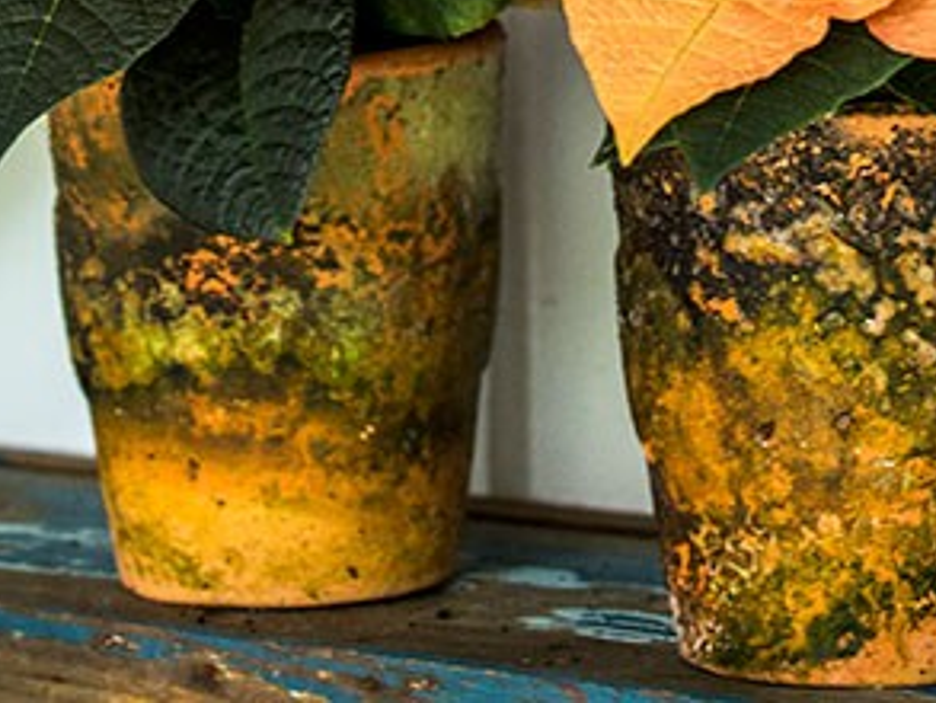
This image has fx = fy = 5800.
Distance between the terracotta flower pot @ (295, 349) and the mossy clay pot @ (854, 397) please
(in centimeters) Answer in JSON. Answer: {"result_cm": 15}
How broad is the terracotta flower pot @ (295, 349)? (in centimeters) Answer in JSON. Answer: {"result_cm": 11}
